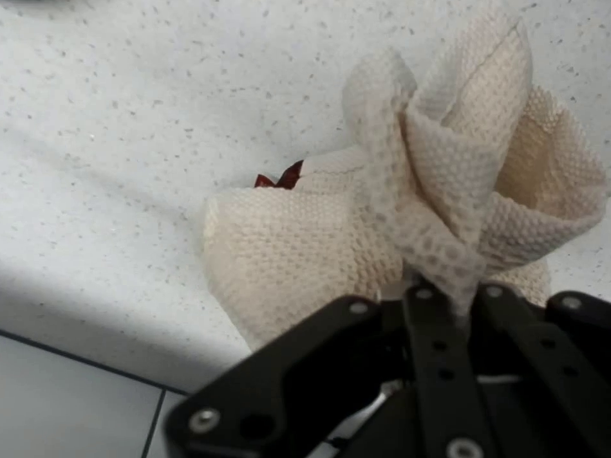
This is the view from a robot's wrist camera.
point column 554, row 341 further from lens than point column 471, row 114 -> no
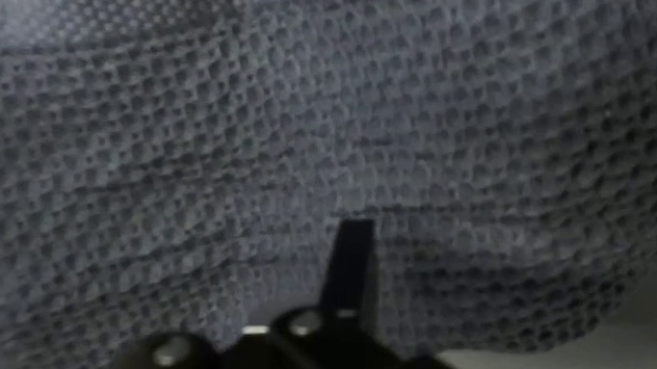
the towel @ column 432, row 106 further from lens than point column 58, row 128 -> no
